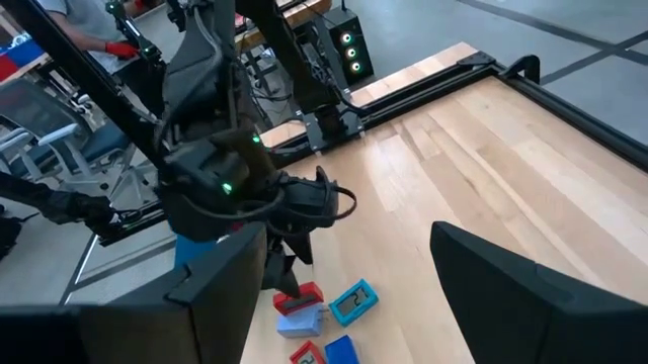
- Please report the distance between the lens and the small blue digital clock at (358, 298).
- 45.9 cm
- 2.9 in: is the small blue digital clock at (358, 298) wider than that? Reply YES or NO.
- NO
